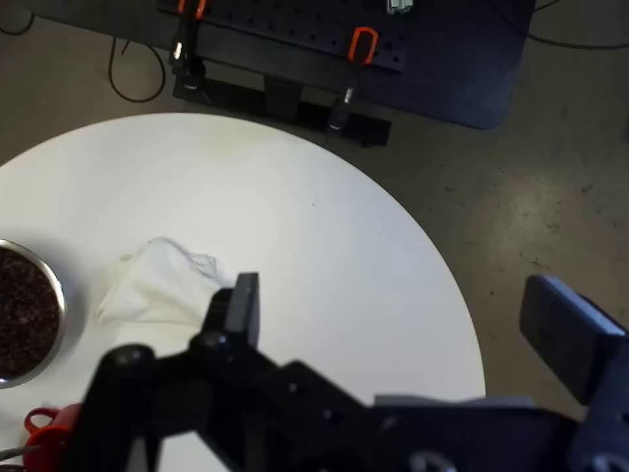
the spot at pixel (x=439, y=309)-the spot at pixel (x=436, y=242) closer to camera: spot at pixel (x=439, y=309)
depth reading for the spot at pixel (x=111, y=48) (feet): 4.8
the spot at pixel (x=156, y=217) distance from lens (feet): 2.3
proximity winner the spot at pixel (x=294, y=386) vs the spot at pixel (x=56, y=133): spot at pixel (x=294, y=386)
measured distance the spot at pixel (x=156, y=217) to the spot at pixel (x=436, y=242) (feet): 3.5
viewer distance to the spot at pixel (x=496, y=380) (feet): 5.2
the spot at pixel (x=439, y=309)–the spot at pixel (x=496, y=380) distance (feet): 3.4
